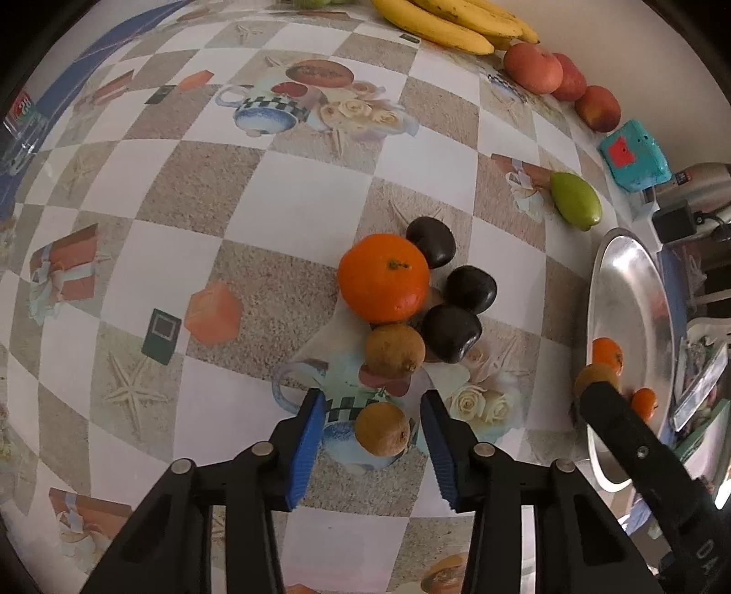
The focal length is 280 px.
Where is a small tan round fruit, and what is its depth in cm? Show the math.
Pixel: (382, 423)
Endpoints: (354, 429), (409, 429)
Size in the image = 409 - 354 = 55 px
Actual size ≈ 2.3 cm
Depth = focal length · actual size / size in the image = 280 · 2.3 / 55 = 11.7 cm
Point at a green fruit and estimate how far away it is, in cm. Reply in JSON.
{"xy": [577, 201], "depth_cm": 15.5}
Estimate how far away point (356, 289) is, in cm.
11.1
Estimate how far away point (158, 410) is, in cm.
10.7
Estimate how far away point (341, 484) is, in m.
0.124
